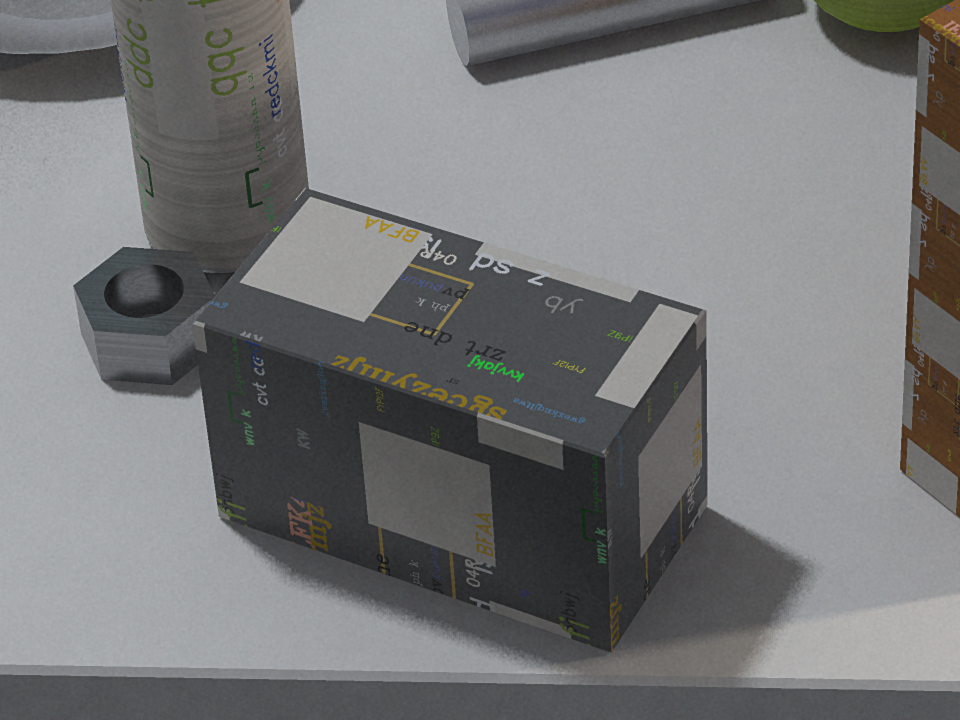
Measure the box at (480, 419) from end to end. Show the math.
Actual size ≈ 15.8 cm
Edge pixels: (195, 321), (707, 498)
Size in pixels = sqrt((707 - 195)^2 + (498 - 321)^2) = 542 px
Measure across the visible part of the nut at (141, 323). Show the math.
Actual size ≈ 4.3 cm
Edge pixels: (137, 381), (147, 249)
Size in pixels = sqrt((147 - 137)^2 + (381 - 249)^2) = 132 px
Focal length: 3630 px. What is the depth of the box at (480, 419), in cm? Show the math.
Depth = focal length * actual size / size in pixels = 3630 * 15.8 / 542 = 105.8 cm
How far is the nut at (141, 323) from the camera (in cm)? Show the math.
Depth = focal length * actual size / size in pixels = 3630 * 4.3 / 132 = 118.2 cm
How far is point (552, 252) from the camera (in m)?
1.134
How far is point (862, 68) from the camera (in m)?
1.194
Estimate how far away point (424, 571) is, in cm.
102.5
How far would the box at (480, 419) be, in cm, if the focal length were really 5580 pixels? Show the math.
Depth = focal length * actual size / size in pixels = 5580 * 15.8 / 542 = 162.7 cm
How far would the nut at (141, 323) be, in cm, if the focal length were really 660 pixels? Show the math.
Depth = focal length * actual size / size in pixels = 660 * 4.3 / 132 = 21.5 cm
